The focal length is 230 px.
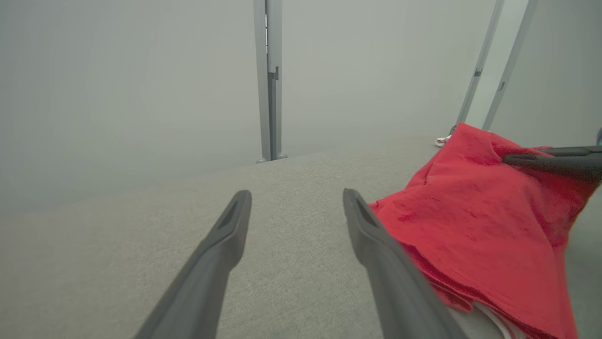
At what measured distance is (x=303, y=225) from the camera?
25.7 centimetres

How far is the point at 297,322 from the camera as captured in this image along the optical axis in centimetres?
16.7

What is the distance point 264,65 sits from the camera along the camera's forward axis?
2.012ft

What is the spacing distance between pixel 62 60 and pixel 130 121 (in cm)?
15.4

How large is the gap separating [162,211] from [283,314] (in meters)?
0.201

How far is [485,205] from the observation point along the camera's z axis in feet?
0.704

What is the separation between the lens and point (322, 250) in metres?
0.225

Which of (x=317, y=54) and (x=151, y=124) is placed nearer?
(x=151, y=124)

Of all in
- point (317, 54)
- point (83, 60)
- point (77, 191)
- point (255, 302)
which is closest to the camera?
point (255, 302)

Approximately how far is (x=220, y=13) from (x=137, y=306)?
1.827 ft

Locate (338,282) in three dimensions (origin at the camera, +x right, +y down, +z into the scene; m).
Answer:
(0.033, 0.100, 0.196)

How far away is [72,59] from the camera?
41.5 centimetres

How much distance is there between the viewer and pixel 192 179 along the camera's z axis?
36.3 cm

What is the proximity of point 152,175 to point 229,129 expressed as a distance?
22.4 centimetres

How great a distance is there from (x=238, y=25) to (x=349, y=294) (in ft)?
1.909

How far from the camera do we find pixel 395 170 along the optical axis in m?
0.388

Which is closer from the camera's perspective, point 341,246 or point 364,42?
point 341,246

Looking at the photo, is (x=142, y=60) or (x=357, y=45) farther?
(x=357, y=45)

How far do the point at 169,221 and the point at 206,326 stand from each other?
0.798 feet

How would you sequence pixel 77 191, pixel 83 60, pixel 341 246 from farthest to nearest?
pixel 77 191, pixel 83 60, pixel 341 246

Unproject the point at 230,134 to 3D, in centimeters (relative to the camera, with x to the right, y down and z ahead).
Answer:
(-18.9, -7.9, 63.9)

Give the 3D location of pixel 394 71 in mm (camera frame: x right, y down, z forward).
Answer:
(330, -319, 797)

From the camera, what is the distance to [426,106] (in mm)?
928
